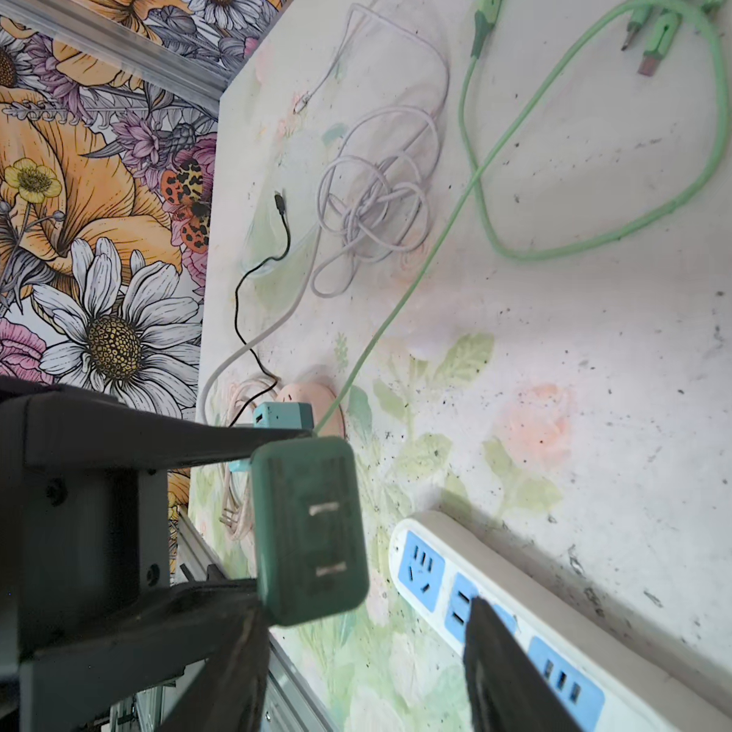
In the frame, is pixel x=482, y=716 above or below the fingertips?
below

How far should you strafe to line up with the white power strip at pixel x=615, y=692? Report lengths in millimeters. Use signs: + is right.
102

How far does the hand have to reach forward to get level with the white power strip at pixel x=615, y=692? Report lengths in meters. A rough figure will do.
0.04

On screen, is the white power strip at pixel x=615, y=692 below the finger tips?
yes

